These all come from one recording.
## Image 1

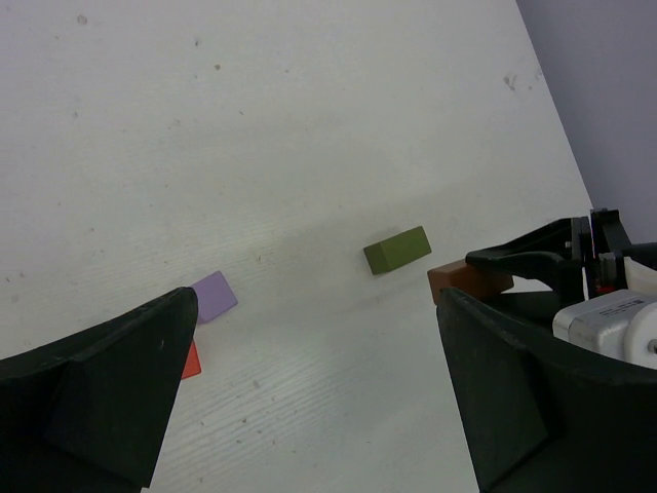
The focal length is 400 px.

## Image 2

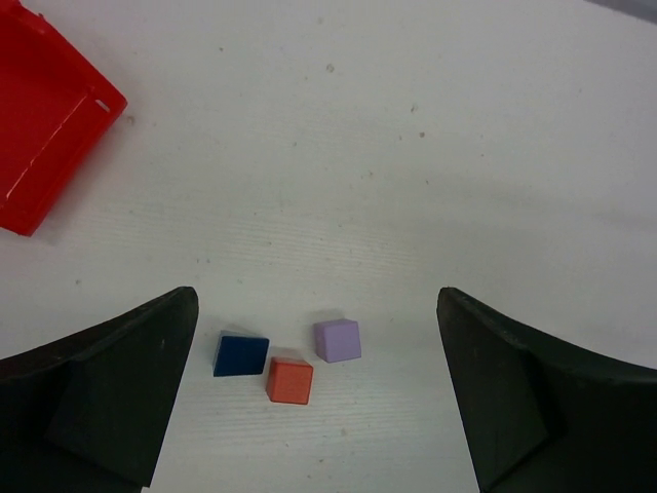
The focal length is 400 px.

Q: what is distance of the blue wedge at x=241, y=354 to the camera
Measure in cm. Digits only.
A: 30.5
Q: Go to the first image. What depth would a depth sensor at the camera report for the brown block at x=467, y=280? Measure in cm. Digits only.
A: 33.4
